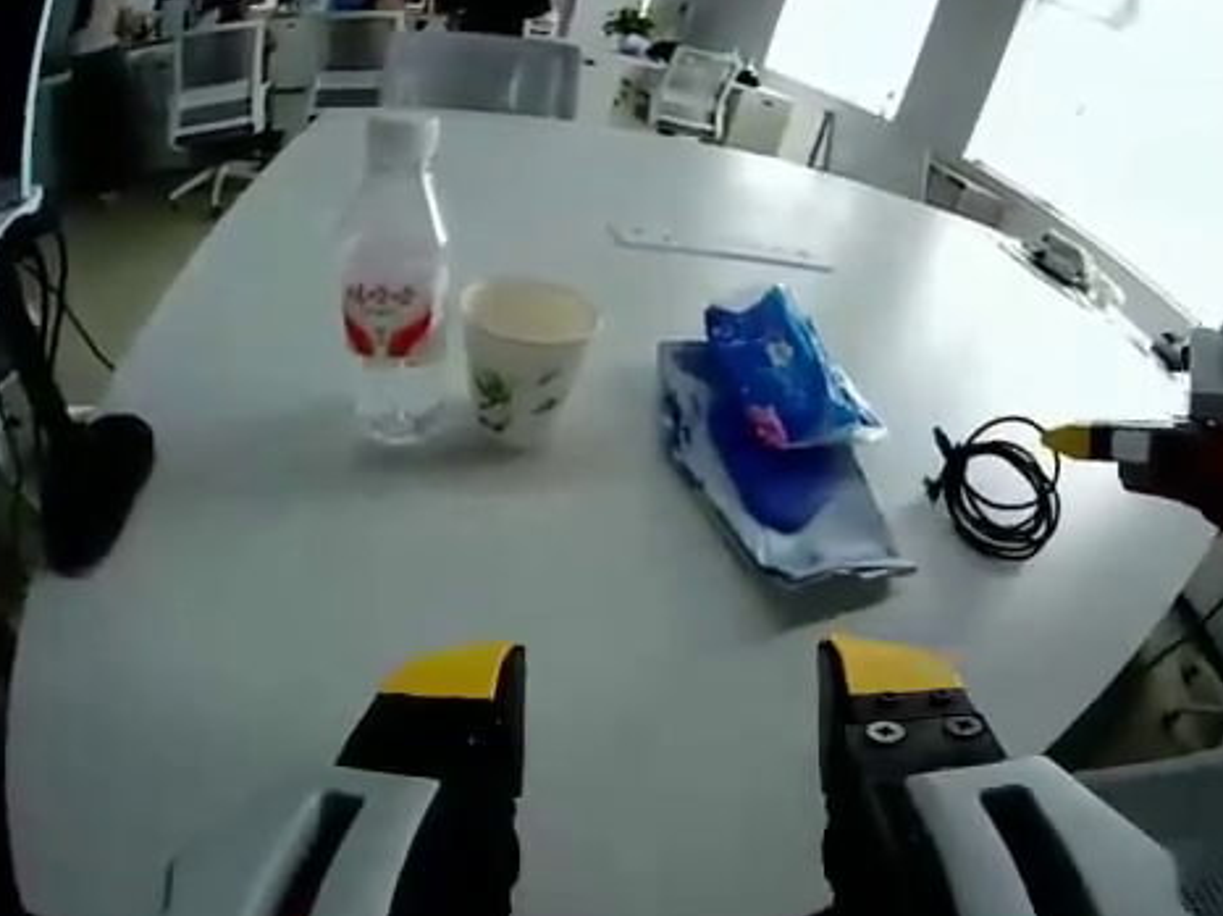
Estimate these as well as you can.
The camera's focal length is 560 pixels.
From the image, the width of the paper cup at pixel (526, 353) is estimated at 6.2 centimetres.
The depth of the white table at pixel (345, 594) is 20.7 centimetres.
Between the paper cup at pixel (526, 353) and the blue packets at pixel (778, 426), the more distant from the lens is the blue packets.
